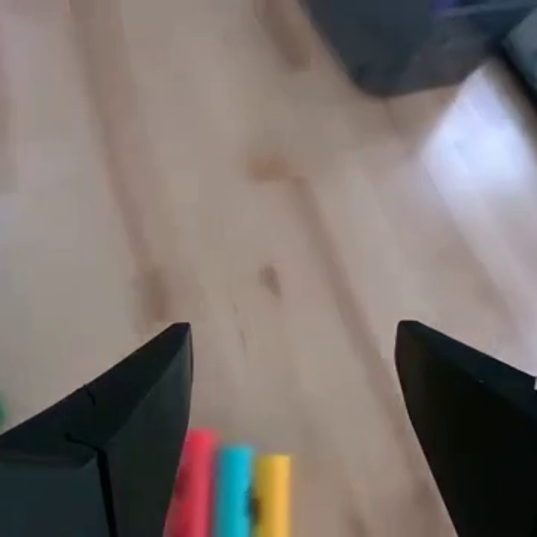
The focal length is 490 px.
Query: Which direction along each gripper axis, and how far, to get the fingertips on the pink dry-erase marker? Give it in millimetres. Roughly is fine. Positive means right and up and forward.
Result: [-40, -116, 69]
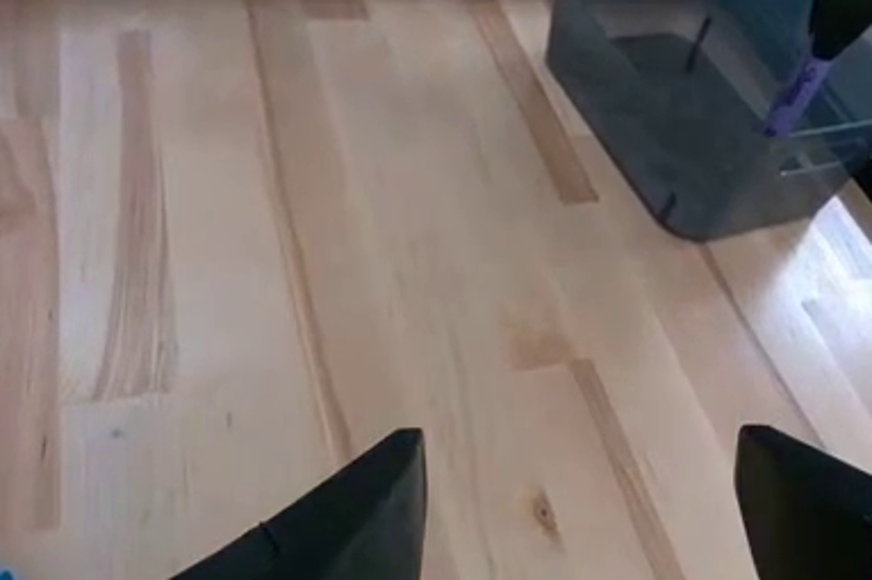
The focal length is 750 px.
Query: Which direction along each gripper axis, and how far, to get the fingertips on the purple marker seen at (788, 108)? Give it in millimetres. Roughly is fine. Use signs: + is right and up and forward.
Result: [133, 33, 335]
